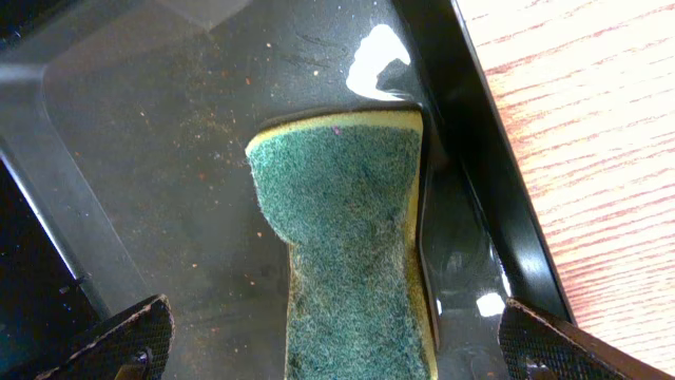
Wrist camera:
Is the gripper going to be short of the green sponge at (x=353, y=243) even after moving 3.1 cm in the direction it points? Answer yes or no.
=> No
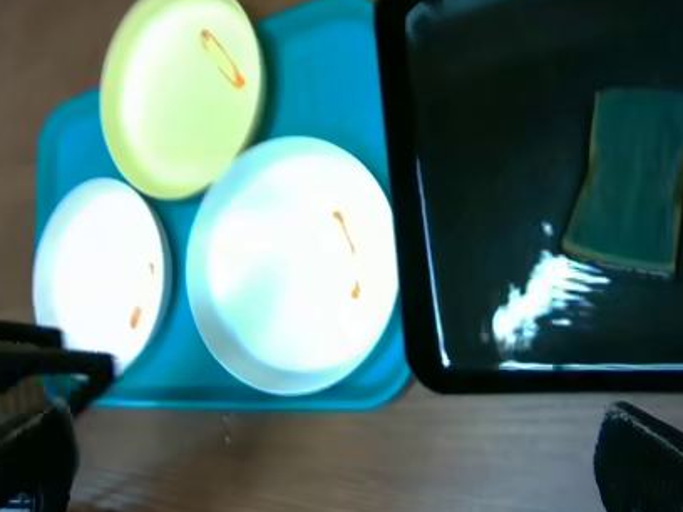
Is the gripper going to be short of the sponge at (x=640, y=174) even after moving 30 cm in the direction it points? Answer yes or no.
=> No
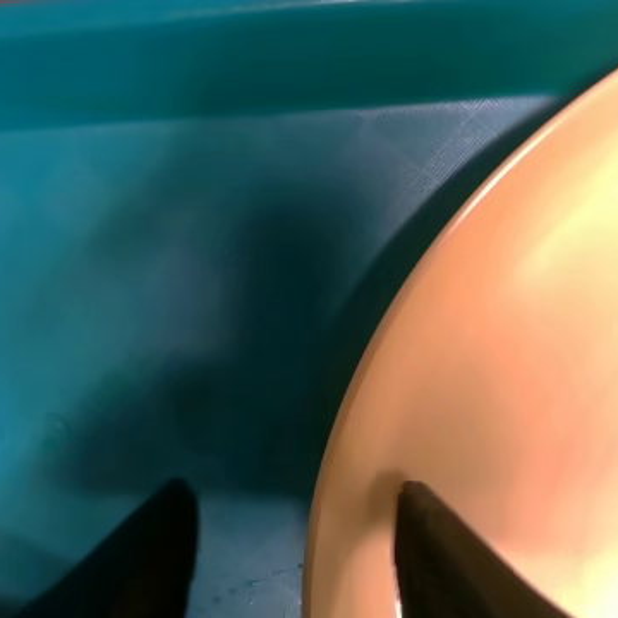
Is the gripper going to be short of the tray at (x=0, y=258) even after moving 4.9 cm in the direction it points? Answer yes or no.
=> No
